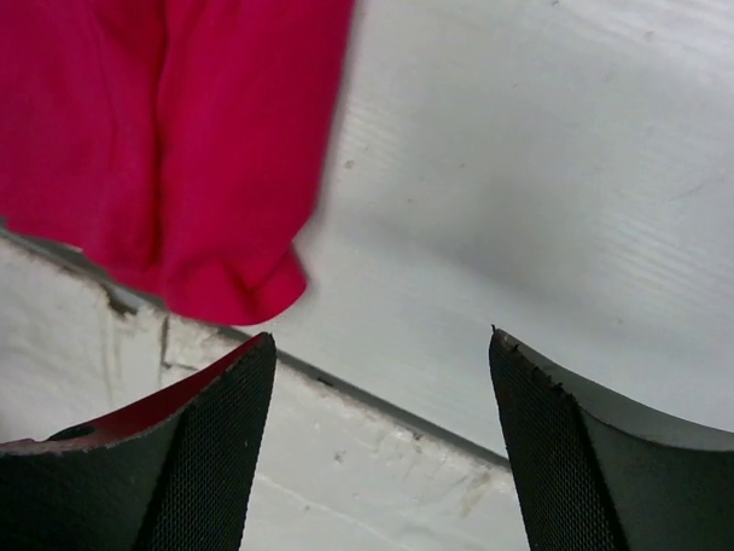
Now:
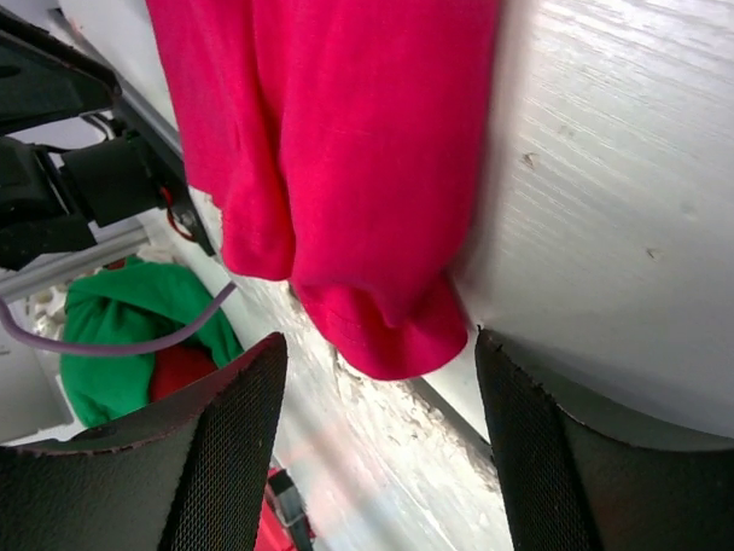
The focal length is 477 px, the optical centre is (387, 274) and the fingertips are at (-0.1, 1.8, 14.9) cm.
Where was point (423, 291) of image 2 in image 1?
[282, 255]
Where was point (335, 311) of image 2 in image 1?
[203, 284]
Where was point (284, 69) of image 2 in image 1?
[182, 105]
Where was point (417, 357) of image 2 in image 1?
[267, 306]
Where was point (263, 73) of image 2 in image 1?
[162, 107]
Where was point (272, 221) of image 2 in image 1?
[147, 221]
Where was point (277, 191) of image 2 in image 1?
[155, 197]
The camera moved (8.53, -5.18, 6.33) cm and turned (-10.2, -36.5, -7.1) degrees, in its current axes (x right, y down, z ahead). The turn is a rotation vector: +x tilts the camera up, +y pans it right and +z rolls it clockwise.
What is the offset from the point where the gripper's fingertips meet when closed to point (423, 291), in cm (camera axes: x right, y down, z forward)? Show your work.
Same point in image 1: (282, 255)
Lens distortion: small
Without the rotation = (282, 255) rotated by (10.2, 36.5, 7.1) degrees = (611, 167)
Parallax in x = 611 - 423 = 188 px
Pixels from centre = 611 - 387 = 224 px
Depth = (focal length · move right - pixels from centre · move ahead) / parallax = (477 · 8.53 - 224 · 6.33) / 188 = (4068.81 - 1417.92) / 188 = 2650.89 / 188 = 14.1 cm
Right of the camera = (x - centre x) · depth / focal length = (423 - 387) · 14.1 / 477 = 1.1 cm
Down from the camera = (y - centre y) · depth / focal length = (291 - 274) · 14.1 / 477 = 0.5 cm
From the fingertips = (right, down, depth) - fingertips = (1.1, 0.5, 14.1) - (-0.1, 1.8, 14.9) = (1.2, -1.3, -0.8) cm
Between the fingers? maybe
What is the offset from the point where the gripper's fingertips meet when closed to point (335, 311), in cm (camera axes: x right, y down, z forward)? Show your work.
Same point in image 1: (203, 284)
Lens distortion: small
Without the rotation = (203, 284) rotated by (10.2, 36.5, 7.1) degrees = (524, 193)
Parallax in x = 524 - 335 = 189 px
Pixels from centre = 524 - 387 = 137 px
Depth = (focal length · move right - pixels from centre · move ahead) / parallax = (477 · 8.53 - 137 · 6.33) / 189 = (4068.81 - 867.21) / 189 = 3201.6 / 189 = 16.9 cm
Right of the camera = (x - centre x) · depth / focal length = (335 - 387) · 16.9 / 477 = -1.8 cm
Down from the camera = (y - centre y) · depth / focal length = (311 - 274) · 16.9 / 477 = 1.3 cm
From the fingertips = (right, down, depth) - fingertips = (-1.8, 1.3, 16.9) - (-0.1, 1.8, 14.9) = (-1.7, -0.5, 2.0) cm
Between the fingers? no
